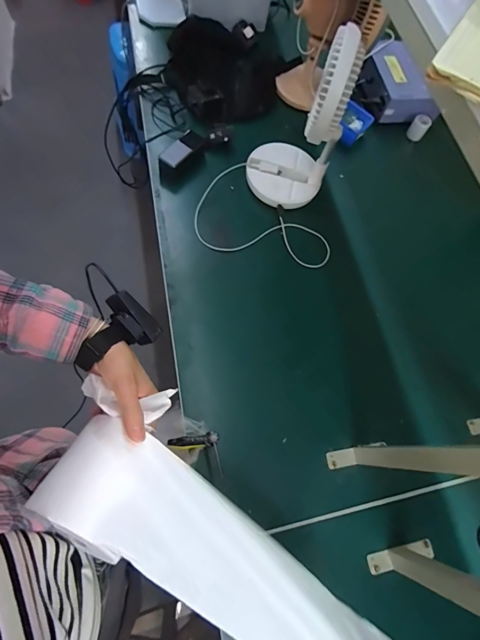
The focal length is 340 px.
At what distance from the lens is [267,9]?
1.057 meters

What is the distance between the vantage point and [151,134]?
0.896 meters

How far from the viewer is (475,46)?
1.232ft

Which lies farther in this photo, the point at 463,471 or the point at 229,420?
the point at 229,420

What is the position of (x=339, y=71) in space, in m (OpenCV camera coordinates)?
(0.169, -0.423, 0.579)

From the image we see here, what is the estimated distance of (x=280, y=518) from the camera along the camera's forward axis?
61.3 centimetres

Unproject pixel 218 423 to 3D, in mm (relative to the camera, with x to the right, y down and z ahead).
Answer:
(-42, 207, 682)

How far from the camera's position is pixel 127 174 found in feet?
3.548

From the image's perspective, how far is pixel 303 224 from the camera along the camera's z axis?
33.69 inches

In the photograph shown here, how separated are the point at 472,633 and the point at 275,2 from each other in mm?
1668

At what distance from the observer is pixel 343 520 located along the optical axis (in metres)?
0.629

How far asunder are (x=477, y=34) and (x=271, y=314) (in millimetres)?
522

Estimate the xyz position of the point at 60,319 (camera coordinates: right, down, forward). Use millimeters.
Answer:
(-185, -1, 351)

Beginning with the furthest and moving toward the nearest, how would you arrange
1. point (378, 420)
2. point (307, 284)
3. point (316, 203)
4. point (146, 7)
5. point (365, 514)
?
point (146, 7)
point (316, 203)
point (307, 284)
point (378, 420)
point (365, 514)

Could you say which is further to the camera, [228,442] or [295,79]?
[295,79]

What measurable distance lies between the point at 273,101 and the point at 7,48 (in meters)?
1.956

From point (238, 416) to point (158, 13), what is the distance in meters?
1.300

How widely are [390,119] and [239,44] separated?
50.7 cm

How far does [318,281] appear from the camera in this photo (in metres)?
0.798

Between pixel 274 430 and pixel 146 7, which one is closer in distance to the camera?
pixel 274 430

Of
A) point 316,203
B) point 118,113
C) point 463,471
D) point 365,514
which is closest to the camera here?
point 463,471

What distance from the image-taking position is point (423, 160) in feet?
3.445

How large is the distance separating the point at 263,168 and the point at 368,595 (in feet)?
3.042
